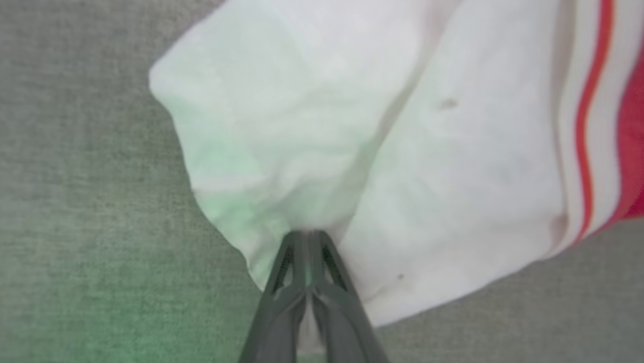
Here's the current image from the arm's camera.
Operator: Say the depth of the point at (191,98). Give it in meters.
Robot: 0.079 meters
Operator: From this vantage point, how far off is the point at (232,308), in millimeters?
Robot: 87 millimeters
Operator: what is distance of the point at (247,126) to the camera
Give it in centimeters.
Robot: 8.1 centimeters
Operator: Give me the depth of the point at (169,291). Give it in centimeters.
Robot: 8.2 centimeters
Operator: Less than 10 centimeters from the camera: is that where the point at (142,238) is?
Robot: yes
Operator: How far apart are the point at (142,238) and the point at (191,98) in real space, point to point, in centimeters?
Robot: 3.6 centimeters
